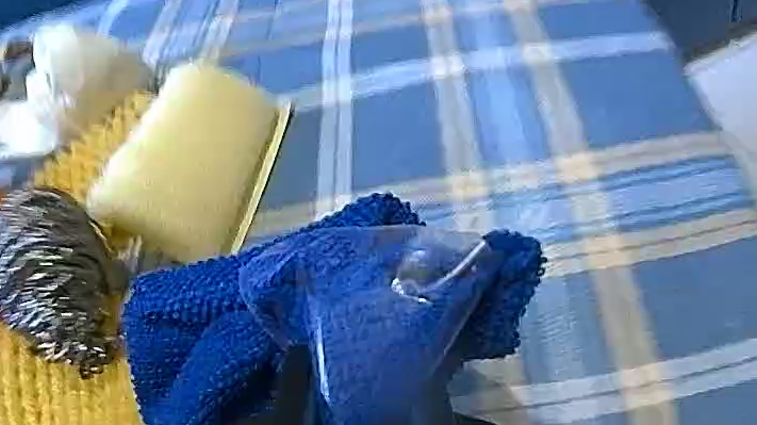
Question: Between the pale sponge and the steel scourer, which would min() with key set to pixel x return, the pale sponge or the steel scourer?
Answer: The steel scourer

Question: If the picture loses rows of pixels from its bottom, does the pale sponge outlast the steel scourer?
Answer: Yes

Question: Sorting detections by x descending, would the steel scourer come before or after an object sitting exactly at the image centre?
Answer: After

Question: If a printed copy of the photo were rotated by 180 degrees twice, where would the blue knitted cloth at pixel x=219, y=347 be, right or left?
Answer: Left

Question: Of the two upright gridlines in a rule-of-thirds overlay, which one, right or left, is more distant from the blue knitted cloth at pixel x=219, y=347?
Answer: Right

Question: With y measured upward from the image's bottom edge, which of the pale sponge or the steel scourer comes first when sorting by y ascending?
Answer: The steel scourer

